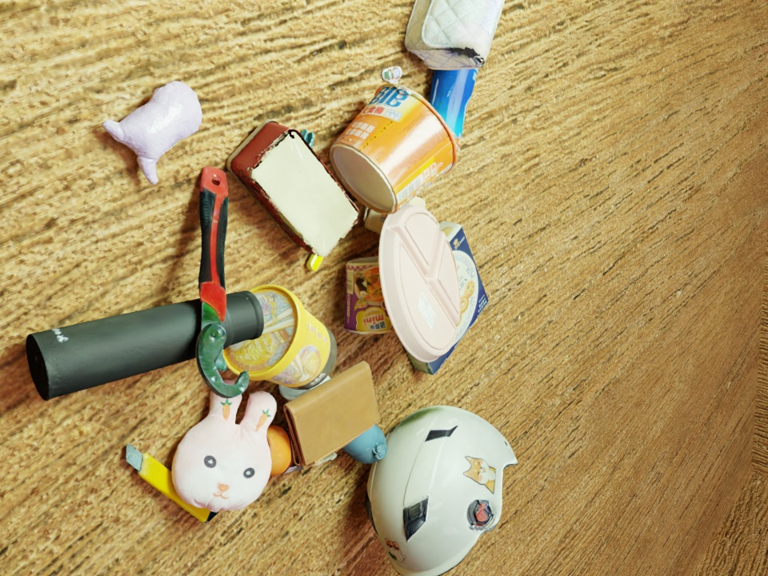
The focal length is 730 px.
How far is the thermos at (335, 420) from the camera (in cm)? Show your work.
Opposite edges: (352, 366), (372, 463)
True size parallel to the image plane: about 14.3 cm
Size in pixels = sqrt((372 - 352)^2 + (463 - 366)^2) = 99 px
Depth = focal length * true size / size in pixels = 730 * 14.3 / 99 = 105.4 cm
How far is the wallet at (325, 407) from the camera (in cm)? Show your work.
Opposite edges: (290, 439), (375, 392)
True size parallel to the image plane: about 13.0 cm
Size in pixels = sqrt((375 - 290)^2 + (439 - 392)^2) = 97 px
Depth = focal length * true size / size in pixels = 730 * 13.0 / 97 = 97.8 cm
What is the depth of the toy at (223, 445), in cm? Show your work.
Opposite edges: (215, 394), (216, 513)
True size parallel to the image plane: about 14.8 cm
Size in pixels = sqrt((216 - 215)^2 + (513 - 394)^2) = 119 px
Depth = focal length * true size / size in pixels = 730 * 14.8 / 119 = 90.8 cm
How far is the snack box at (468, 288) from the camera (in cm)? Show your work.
Opposite edges: (461, 225), (424, 373)
True size parallel to the image plane: about 24.9 cm
Size in pixels = sqrt((461 - 424)^2 + (373 - 225)^2) = 153 px
Depth = focal length * true size / size in pixels = 730 * 24.9 / 153 = 118.8 cm
